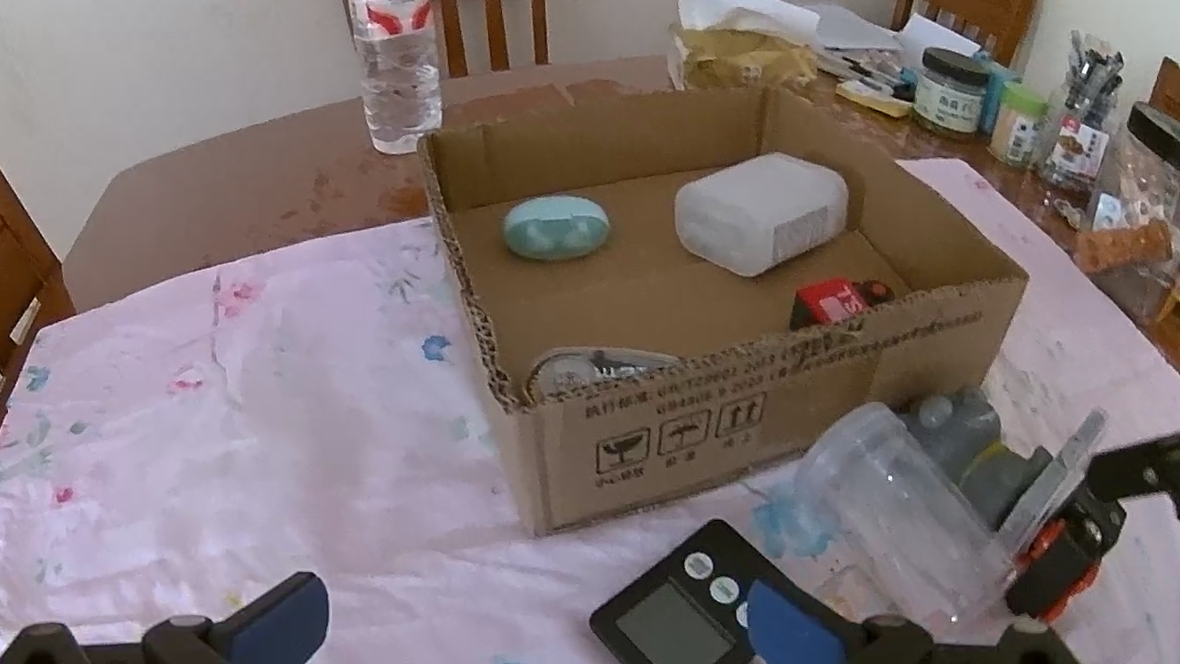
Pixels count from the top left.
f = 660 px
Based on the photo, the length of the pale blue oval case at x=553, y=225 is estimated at 5.9 centimetres.
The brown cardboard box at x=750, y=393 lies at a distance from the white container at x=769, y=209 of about 13.3 centimetres.
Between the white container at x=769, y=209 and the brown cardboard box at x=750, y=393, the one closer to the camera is the brown cardboard box.
